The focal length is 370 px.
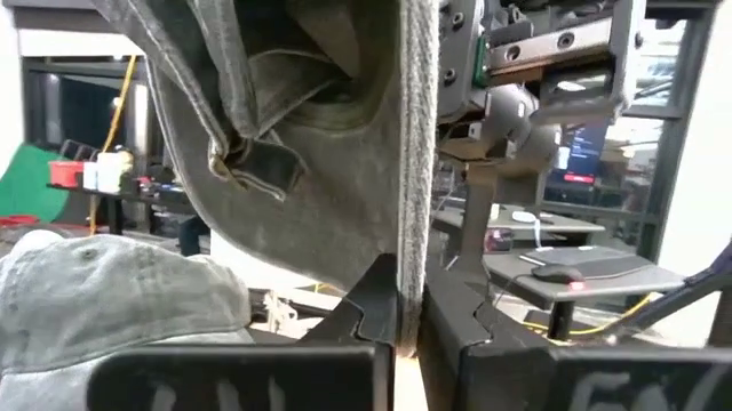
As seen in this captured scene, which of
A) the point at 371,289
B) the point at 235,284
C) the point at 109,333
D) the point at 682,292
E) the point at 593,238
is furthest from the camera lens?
the point at 593,238

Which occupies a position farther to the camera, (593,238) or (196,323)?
(593,238)

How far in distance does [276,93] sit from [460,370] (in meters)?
0.110

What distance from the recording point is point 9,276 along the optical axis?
10.04 inches

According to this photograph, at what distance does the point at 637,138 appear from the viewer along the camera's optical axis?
280.8 centimetres

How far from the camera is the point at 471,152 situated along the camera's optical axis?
0.695 ft

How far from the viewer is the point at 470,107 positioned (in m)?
0.170

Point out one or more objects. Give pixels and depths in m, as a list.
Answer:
- hat (310, 150): 0.149 m

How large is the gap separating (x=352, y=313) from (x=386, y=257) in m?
0.034

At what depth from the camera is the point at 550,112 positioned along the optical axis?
6.07 inches

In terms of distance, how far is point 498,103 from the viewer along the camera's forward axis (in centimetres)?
19.2

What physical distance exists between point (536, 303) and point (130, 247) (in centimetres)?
76.6

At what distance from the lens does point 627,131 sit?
2826 millimetres

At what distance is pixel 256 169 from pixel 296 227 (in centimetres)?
2.9

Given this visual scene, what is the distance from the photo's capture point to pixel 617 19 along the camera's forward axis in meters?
0.131

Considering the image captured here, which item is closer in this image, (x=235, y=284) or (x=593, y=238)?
(x=235, y=284)

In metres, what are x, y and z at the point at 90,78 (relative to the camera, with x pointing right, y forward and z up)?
(-2.764, 3.635, 1.304)

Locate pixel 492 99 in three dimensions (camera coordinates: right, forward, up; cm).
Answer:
(6.2, 18.7, 5.5)
